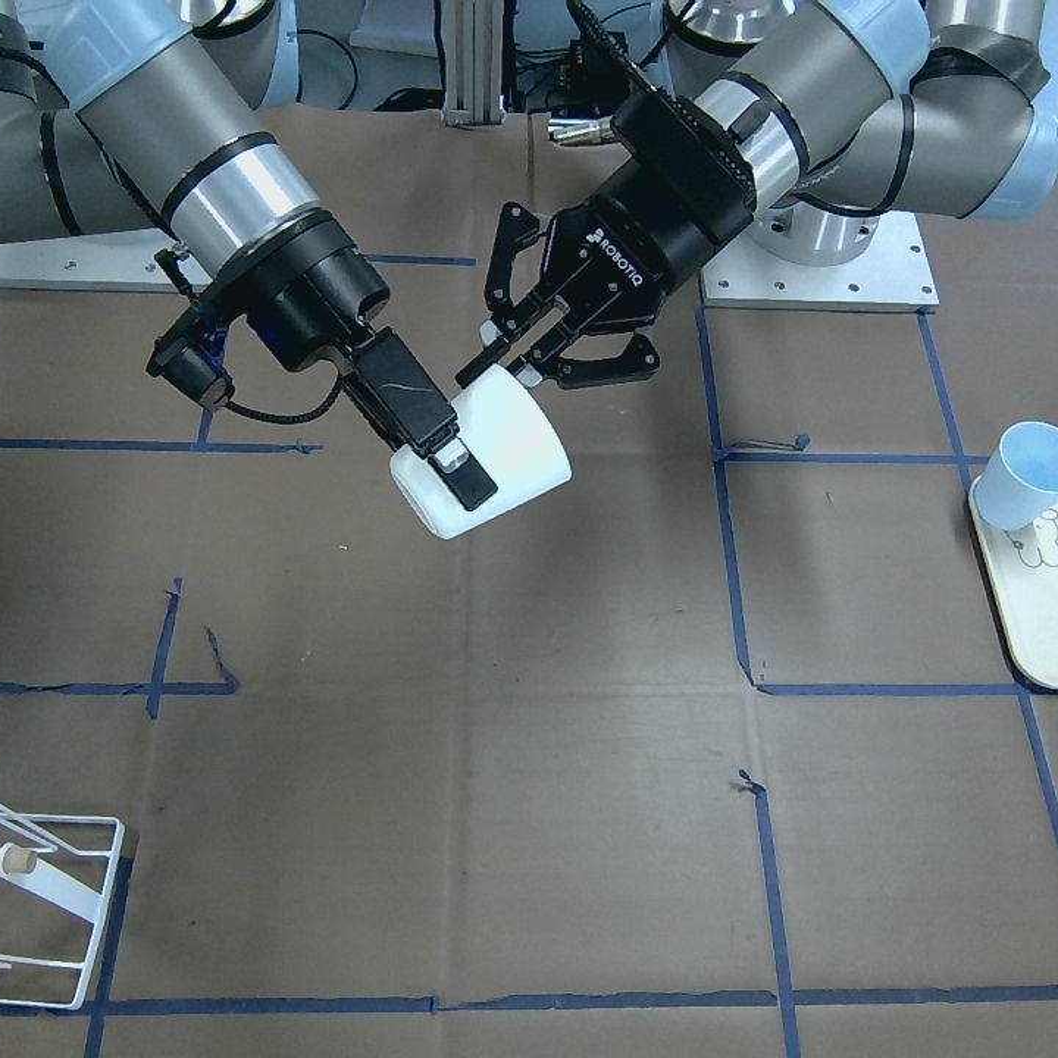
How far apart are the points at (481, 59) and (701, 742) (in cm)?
76.9
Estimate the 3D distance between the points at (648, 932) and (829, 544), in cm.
38.4
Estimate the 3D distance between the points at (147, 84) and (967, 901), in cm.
78.4
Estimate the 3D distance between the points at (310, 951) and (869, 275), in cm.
85.1
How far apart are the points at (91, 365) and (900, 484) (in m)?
0.791
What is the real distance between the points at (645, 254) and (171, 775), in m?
0.542
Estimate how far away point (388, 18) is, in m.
2.333
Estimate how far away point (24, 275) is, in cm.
104.4
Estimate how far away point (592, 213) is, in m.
0.594
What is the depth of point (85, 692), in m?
0.835
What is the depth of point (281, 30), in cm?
93.0
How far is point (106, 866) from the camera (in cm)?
76.5
